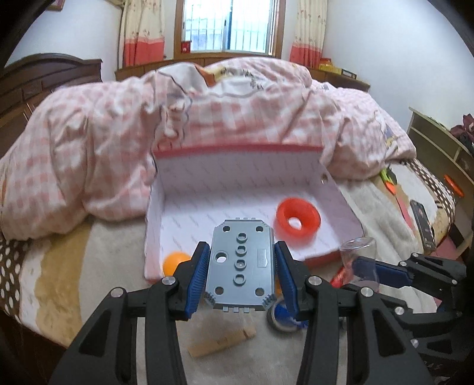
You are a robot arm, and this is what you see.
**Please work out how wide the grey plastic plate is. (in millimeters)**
Approx. 40mm

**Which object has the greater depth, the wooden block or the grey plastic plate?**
The wooden block

